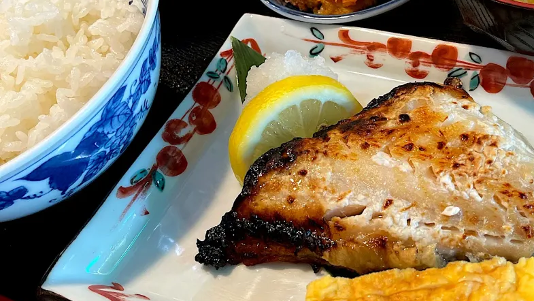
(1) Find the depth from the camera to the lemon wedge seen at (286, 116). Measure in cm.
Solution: It's roughly 34.8 centimetres from the lens.
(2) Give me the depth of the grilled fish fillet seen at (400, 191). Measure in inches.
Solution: Maybe 12.2 inches.
